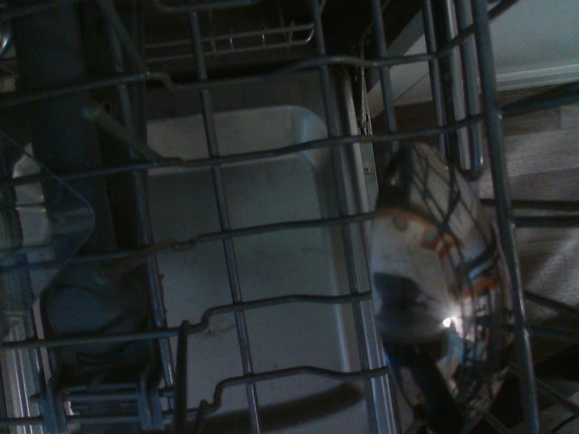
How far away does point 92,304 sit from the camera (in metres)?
0.230

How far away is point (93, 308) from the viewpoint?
0.230m

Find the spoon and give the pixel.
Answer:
(434,289)

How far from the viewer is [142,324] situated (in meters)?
0.236

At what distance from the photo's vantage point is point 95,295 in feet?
0.754
